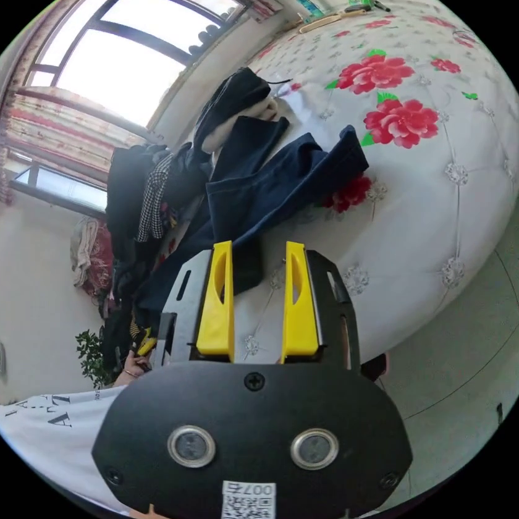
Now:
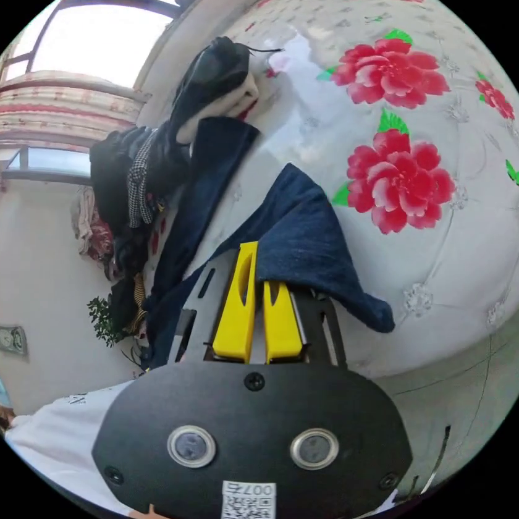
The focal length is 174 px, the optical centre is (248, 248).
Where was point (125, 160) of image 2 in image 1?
[147, 162]
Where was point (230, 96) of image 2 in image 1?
[255, 107]
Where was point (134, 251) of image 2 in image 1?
[135, 280]
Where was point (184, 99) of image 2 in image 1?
[215, 109]
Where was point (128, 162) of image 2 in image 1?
[150, 166]
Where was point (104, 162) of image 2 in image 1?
[127, 161]
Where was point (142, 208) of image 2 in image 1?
[154, 218]
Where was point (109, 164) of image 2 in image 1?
[131, 164]
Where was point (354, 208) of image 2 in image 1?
[380, 142]
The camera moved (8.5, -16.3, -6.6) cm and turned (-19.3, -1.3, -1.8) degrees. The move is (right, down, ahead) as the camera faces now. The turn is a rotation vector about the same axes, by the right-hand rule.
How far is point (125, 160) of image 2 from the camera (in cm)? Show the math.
In image 1: (147, 162)
Lens distortion: too large to triangulate
Depth ≈ 44.9 cm
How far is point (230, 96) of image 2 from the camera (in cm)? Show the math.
In image 1: (255, 107)
Lens distortion: too large to triangulate
Depth ≈ 31.4 cm
